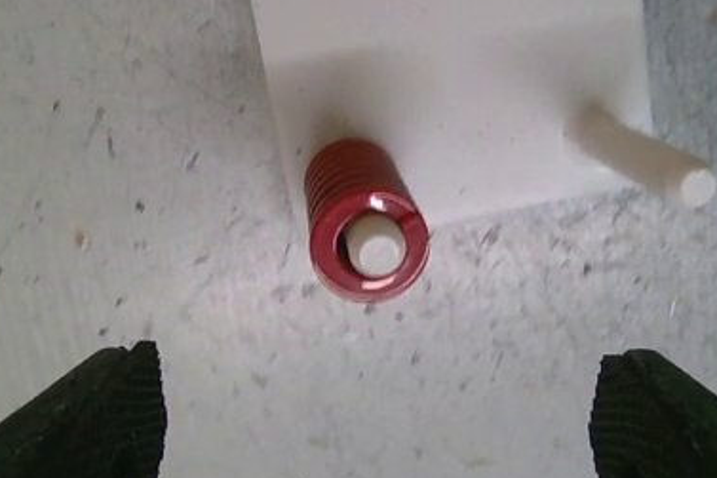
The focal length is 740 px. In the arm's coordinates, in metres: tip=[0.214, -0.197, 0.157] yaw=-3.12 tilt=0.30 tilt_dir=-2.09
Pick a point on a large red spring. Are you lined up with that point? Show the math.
Large red spring: pixel (352, 183)
Where the gripper would land: (336, 204)
Error right in the picture ≈ 0.004 m
Error up in the picture ≈ 0.003 m
Picture right, in the arm's axes = (cos(yaw), sin(yaw)) = (cos(-3.12), sin(-3.12)) = (-1.000, -0.022)
Picture up, in the arm's axes = (-sin(yaw), cos(yaw)) = (0.022, -1.000)
Move = error right × picture right + error up × picture up = 0.004 × (-1.000, -0.022) + 0.003 × (0.022, -1.000) = (-0.004, -0.003) m
Target = tip + move = (0.214, -0.197) + (-0.004, -0.003) = (0.210, -0.200) m
Length of the move = √((-0.004)² + (-0.003)²) = 0.005 m
Lined up (within 0.02 m)? 0.005 < 0.02, so yes
